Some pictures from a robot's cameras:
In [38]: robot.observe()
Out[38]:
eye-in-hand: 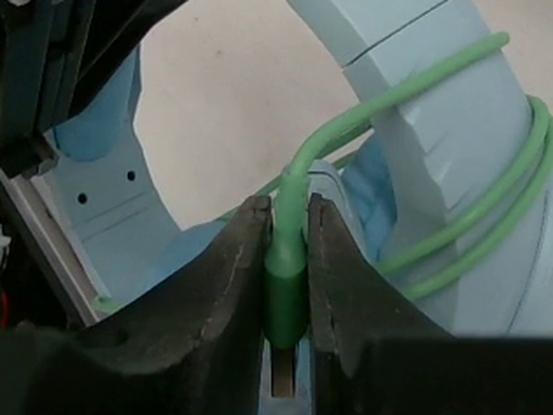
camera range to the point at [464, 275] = 155mm
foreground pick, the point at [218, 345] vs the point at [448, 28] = the point at [218, 345]
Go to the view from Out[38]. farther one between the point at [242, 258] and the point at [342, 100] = the point at [342, 100]
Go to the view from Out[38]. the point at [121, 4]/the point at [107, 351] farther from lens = the point at [121, 4]
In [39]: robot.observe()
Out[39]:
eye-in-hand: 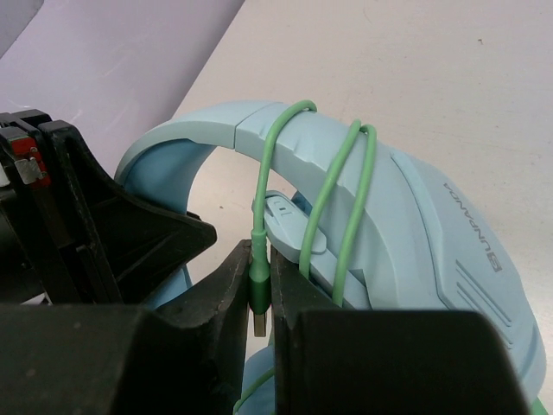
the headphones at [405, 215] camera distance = 114mm
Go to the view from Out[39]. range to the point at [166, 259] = 203mm
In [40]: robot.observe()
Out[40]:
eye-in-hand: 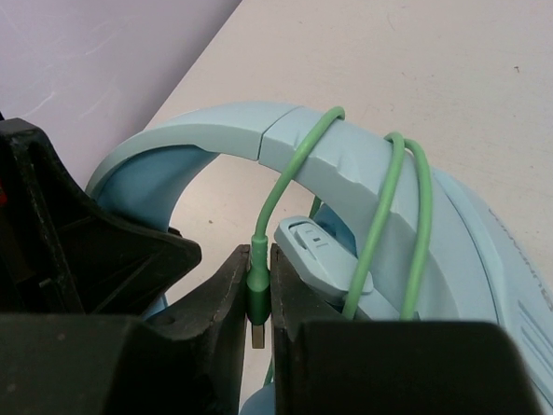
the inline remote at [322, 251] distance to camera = 124mm
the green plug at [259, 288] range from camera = 120mm
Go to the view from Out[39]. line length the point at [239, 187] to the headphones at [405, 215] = 417mm
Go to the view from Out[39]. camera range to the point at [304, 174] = 119mm
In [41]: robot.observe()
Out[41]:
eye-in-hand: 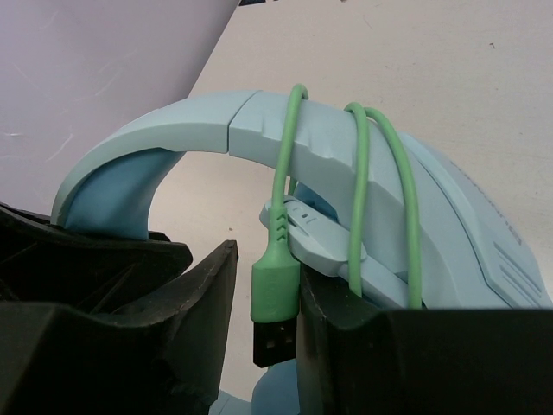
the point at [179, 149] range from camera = 108mm
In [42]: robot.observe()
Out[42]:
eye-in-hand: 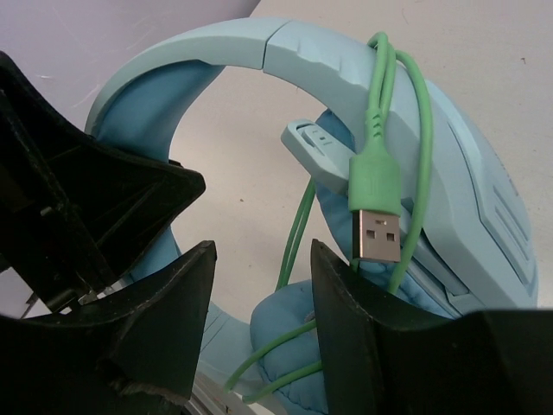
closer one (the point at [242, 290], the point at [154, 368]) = the point at [154, 368]
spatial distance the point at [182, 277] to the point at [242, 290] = 357mm
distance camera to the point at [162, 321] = 85mm
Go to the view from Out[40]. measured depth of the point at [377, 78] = 488mm
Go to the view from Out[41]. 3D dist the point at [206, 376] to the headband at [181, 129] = 71mm
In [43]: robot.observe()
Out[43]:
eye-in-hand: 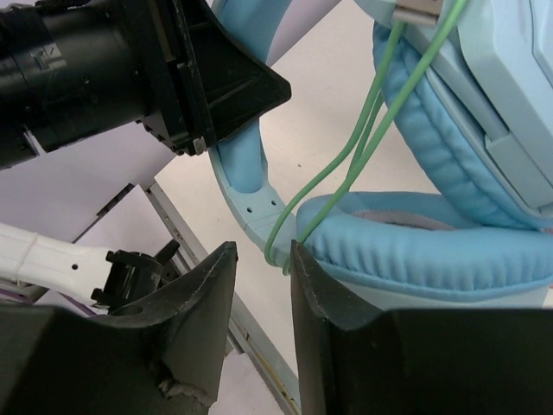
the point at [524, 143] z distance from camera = 113mm
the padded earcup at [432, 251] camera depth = 108mm
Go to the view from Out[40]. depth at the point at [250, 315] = 124mm
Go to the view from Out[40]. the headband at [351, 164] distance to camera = 115mm
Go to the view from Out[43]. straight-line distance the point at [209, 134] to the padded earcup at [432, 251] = 132mm
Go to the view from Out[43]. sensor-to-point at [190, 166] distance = 671mm
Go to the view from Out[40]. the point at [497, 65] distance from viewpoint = 426mm
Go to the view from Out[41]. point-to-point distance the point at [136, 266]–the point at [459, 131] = 375mm
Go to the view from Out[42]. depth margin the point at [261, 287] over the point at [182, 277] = 337mm
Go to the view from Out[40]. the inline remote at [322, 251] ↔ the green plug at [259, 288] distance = 25mm
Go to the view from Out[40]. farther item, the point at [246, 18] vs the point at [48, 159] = the point at [246, 18]
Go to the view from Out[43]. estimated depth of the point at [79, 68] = 145mm
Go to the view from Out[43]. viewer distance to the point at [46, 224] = 659mm
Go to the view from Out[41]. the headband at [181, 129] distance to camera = 103mm
